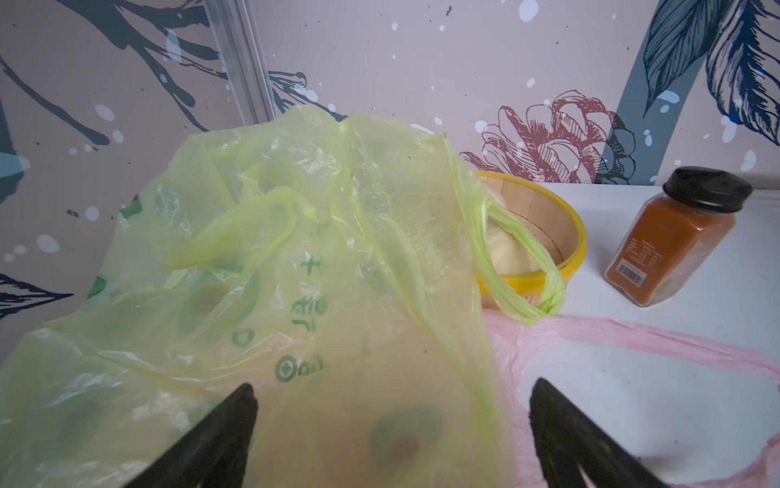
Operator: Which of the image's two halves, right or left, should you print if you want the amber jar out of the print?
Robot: left
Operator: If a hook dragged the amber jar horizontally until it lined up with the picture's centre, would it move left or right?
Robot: left
